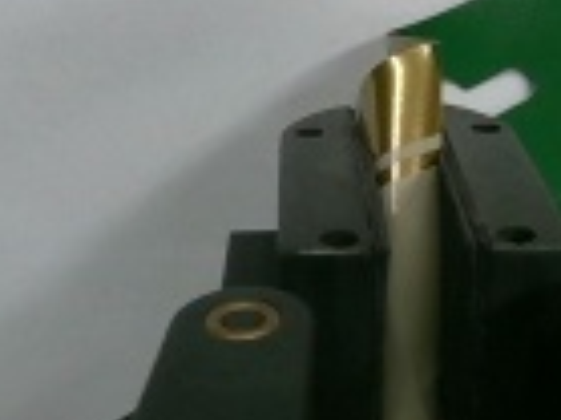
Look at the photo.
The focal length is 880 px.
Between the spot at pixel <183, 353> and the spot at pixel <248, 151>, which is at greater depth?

spot at pixel <248, 151>

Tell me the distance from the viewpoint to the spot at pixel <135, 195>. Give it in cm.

10.7

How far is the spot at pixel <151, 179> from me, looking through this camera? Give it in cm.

10.8

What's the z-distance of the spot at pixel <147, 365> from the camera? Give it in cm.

10.2

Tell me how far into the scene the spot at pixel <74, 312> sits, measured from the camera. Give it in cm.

10.3

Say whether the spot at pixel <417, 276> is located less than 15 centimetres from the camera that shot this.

yes

